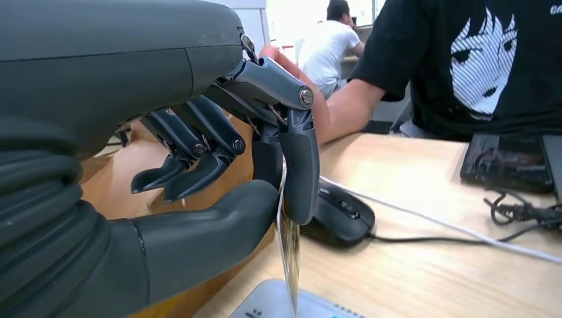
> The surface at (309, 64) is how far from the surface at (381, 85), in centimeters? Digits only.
183
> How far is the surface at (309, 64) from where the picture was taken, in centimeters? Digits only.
230
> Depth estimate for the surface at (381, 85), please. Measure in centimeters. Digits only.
58
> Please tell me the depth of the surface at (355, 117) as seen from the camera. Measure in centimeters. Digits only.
55
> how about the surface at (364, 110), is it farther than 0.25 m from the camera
yes
